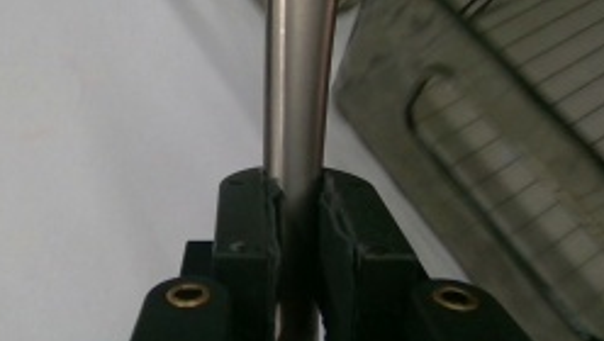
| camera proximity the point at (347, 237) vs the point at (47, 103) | The point at (347, 237) |
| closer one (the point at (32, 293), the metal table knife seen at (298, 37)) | The metal table knife seen at (298, 37) |
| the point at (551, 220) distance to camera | 0.20 m |
